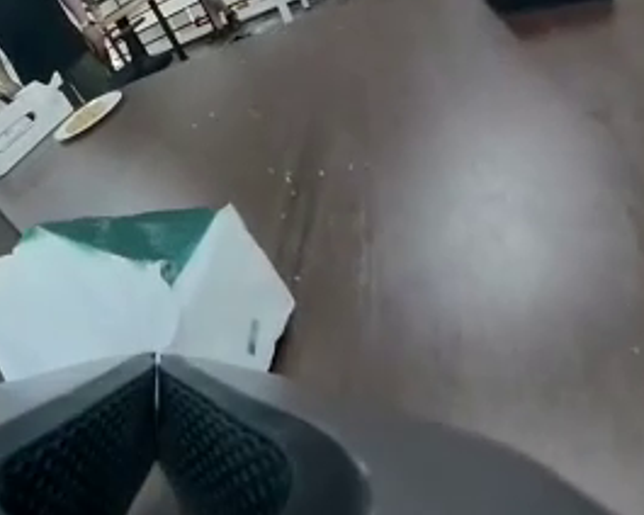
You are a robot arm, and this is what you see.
Is the point at (98, 207) less than 50 centimetres away from where the picture was taken? -> Yes.
whats closer to the camera the point at (176, 71) or the point at (409, 95)
Reply in plain English. -> Closer: the point at (409, 95)
Estimate depth: the point at (326, 190). Reply in plain English. -> It's roughly 24.0 centimetres from the lens.
